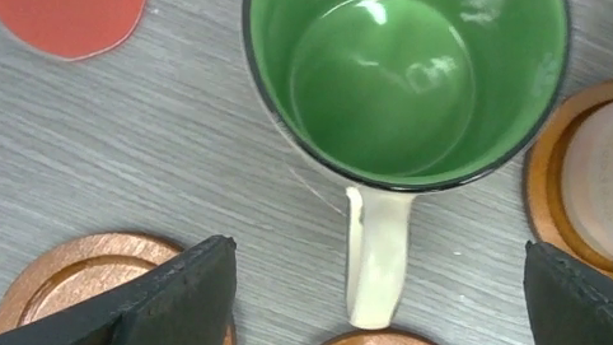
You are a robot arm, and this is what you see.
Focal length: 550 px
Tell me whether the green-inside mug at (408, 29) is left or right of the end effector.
right
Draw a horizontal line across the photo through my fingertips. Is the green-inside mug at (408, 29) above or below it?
above
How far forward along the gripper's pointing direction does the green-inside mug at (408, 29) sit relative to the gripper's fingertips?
~0.148 m
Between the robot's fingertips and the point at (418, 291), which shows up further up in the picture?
the robot's fingertips
